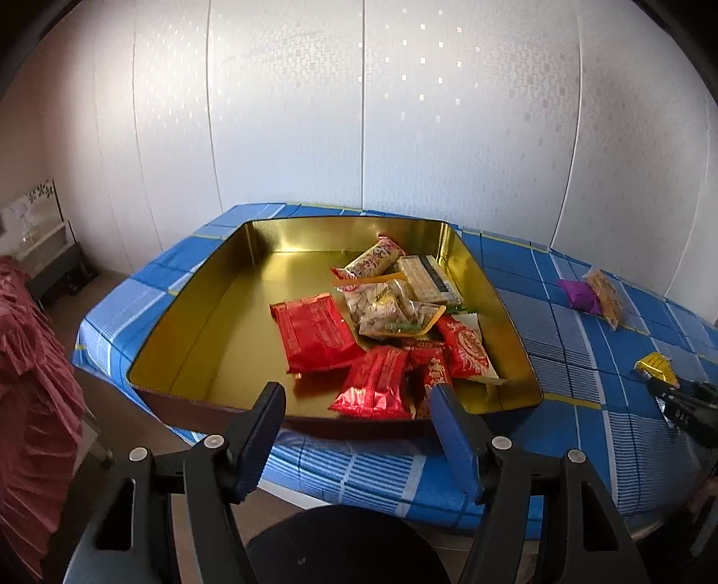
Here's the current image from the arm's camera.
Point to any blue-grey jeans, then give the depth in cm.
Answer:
Can't see any blue-grey jeans
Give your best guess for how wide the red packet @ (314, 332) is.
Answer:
About 5.3 centimeters
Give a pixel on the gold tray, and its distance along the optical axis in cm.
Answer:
(202, 315), 25.0 centimeters
